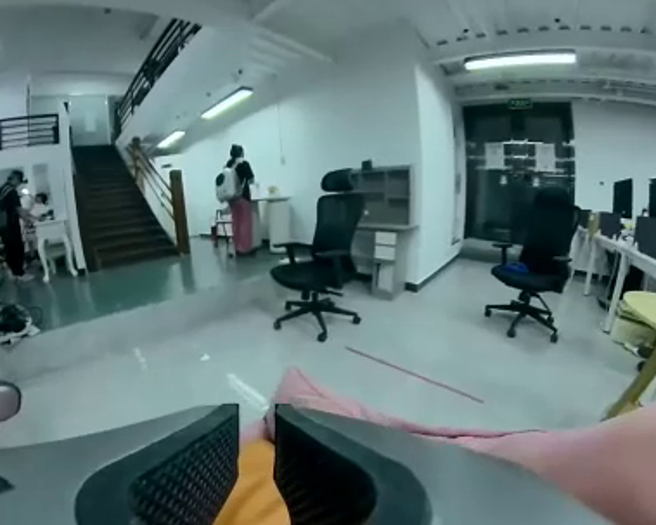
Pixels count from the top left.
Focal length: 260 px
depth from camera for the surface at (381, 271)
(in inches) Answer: 103.2 in
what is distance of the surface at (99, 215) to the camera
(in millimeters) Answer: 3039 mm
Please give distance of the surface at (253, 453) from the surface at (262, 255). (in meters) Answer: 3.019 m
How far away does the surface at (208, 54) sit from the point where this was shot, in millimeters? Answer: 2437 mm
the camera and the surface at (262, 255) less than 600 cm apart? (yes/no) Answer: yes
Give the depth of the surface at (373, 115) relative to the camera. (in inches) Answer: 106.4 in
